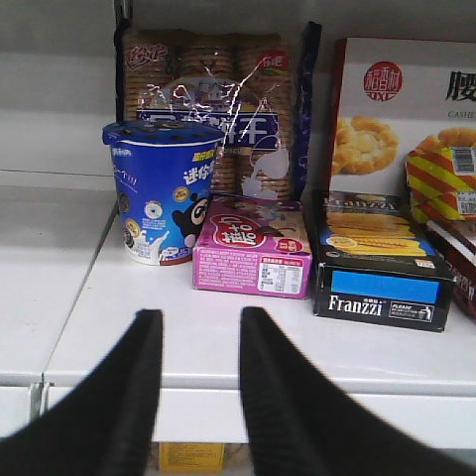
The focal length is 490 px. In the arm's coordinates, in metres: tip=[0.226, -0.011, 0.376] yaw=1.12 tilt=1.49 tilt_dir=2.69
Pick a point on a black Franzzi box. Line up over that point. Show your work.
Black Franzzi box: at (385, 272)
Where the gripper would land: below the picture
Error right in the picture ≈ 0.124 m
Error up in the picture ≈ 0.176 m
Picture right, in the arm's axes = (cos(yaw), sin(yaw)) = (cos(1.12), sin(1.12)) = (0.436, 0.900)
Picture up, in the arm's axes = (-sin(yaw), cos(yaw)) = (-0.900, 0.436)
Move = error right · picture right + error up · picture up = 0.124 · (0.436, 0.900) + 0.176 · (-0.900, 0.436) = (-0.104, 0.188) m
New position = tip + move = (0.226, -0.011) + (-0.104, 0.188) = (0.122, 0.177) m
Distance to move = √((-0.104)² + 0.188²) = 0.215 m
Lined up already (within 0.02 m)? 0.215 ≥ 0.02, so no
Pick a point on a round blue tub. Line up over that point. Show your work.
Round blue tub: at (161, 188)
Where the gripper would land: below the picture
Error right in the picture ≈ -0.025 m
Error up in the picture ≈ 0.252 m
Picture right, in the arm's axes = (cos(yaw), sin(yaw)) = (cos(1.12), sin(1.12)) = (0.436, 0.900)
Picture up, in the arm's axes = (-sin(yaw), cos(yaw)) = (-0.900, 0.436)
Move = error right · picture right + error up · picture up = -0.025 · (0.436, 0.900) + 0.252 · (-0.900, 0.436) = (-0.238, 0.087) m
New position = tip + move = (0.226, -0.011) + (-0.238, 0.087) = (-0.012, 0.076) m
Distance to move = √((-0.238)² + 0.087²) = 0.253 m
Lined up already (within 0.02 m)? 0.253 ≥ 0.02, so no
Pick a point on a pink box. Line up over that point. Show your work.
Pink box: at (253, 247)
Where the gripper would land: below the picture
Error right in the picture ≈ 0.045 m
Error up in the picture ≈ 0.222 m
Picture right, in the arm's axes = (cos(yaw), sin(yaw)) = (cos(1.12), sin(1.12)) = (0.436, 0.900)
Picture up, in the arm's axes = (-sin(yaw), cos(yaw)) = (-0.900, 0.436)
Move = error right · picture right + error up · picture up = 0.045 · (0.436, 0.900) + 0.222 · (-0.900, 0.436) = (-0.180, 0.137) m
New position = tip + move = (0.226, -0.011) + (-0.180, 0.137) = (0.046, 0.126) m
Distance to move = √((-0.180)² + 0.137²) = 0.226 m
Lined up already (within 0.02 m)? 0.226 ≥ 0.02, so no
